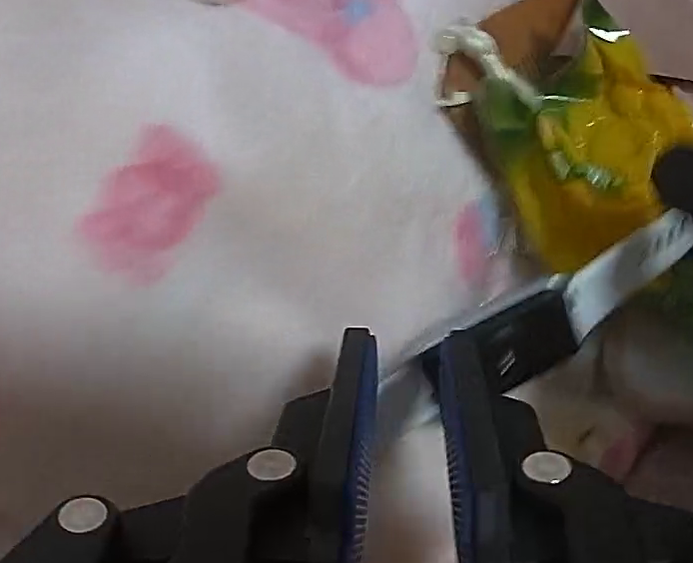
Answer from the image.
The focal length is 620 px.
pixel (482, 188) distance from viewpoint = 0.171 m.
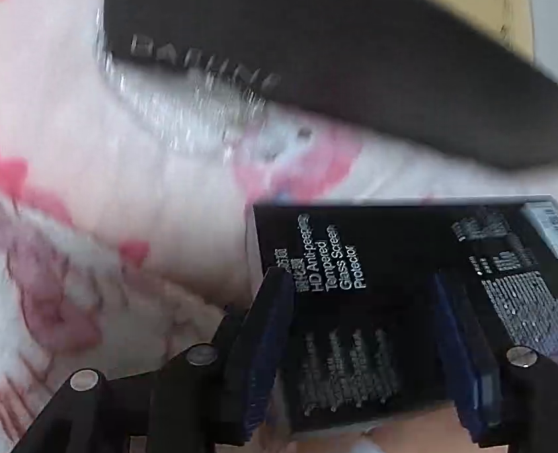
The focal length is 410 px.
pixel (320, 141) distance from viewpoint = 0.205 m.
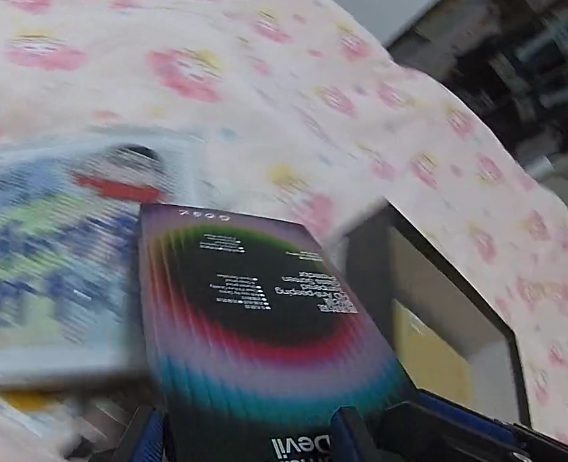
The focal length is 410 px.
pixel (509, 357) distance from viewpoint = 0.483 m.
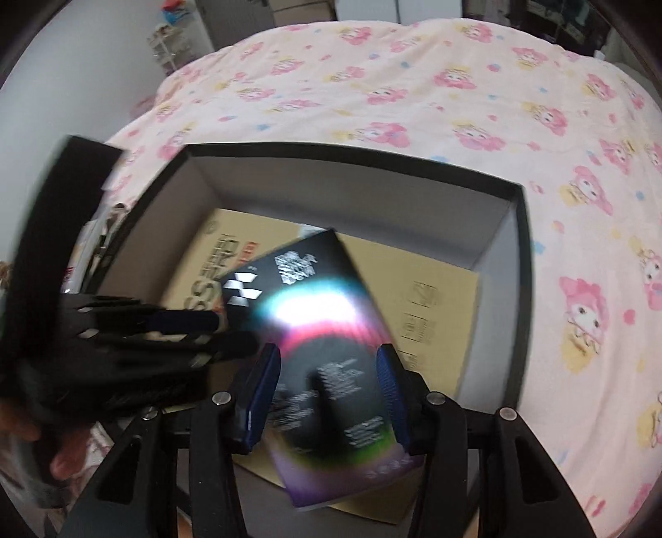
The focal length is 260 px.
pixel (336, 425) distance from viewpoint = 0.139 m.
